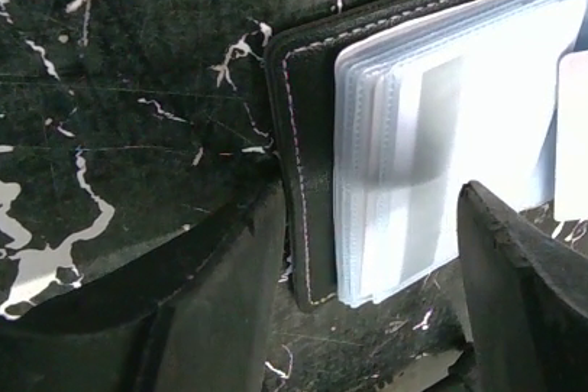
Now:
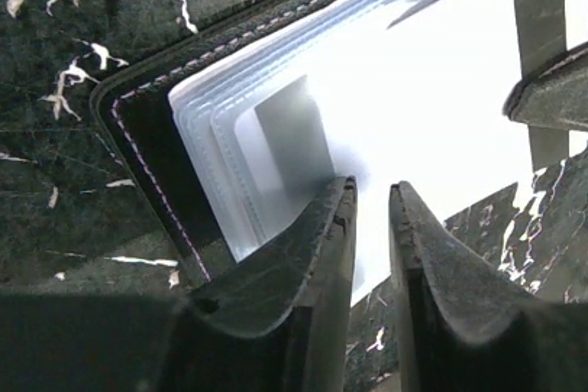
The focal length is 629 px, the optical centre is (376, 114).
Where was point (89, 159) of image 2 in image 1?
[233, 125]
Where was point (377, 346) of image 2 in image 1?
[422, 326]
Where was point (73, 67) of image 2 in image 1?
[241, 42]
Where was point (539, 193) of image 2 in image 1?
out of view
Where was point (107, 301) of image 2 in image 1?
on the gripper
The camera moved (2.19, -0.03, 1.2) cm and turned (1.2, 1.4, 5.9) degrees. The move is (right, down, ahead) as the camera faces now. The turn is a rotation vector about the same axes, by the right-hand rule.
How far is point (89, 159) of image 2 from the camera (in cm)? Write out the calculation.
In image 1: (233, 125)
Lens distortion: small
Without the rotation = (233, 125) rotated by (-1.2, -1.4, -5.9) degrees = (219, 154)
Parallax in x = 219 - 89 = 130 px
Pixels from centre = 219 - 376 = -157 px
Depth = (focal length * move right - pixels from centre * move ahead) / parallax = (629 * 2.19 - (-157) * 1.2) / 130 = (1377.51 - (-188.4)) / 130 = 1565.91 / 130 = 12.0 cm
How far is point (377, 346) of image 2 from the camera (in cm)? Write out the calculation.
In image 1: (422, 326)
Lens distortion: small
Without the rotation = (422, 326) rotated by (-1.2, -1.4, -5.9) degrees = (429, 335)
Parallax in x = 429 - 377 = 52 px
Pixels from centre = 429 - 376 = 53 px
Depth = (focal length * move right - pixels from centre * move ahead) / parallax = (629 * 2.19 - 53 * 1.2) / 52 = (1377.51 - 63.6) / 52 = 1313.91 / 52 = 25.3 cm
